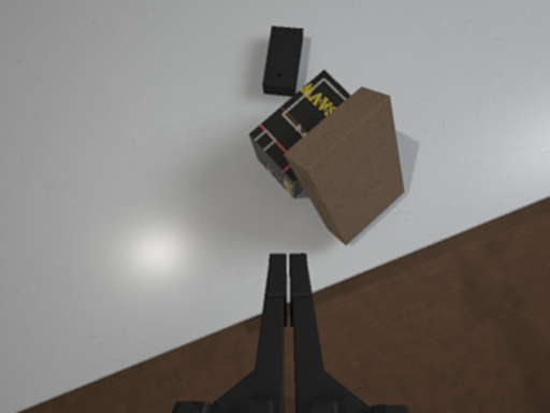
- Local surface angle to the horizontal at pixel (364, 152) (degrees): 56°
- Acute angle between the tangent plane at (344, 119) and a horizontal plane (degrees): 34°
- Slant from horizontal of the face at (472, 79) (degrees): 0°
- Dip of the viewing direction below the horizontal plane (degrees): 81°
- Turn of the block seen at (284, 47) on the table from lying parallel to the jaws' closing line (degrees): 82°
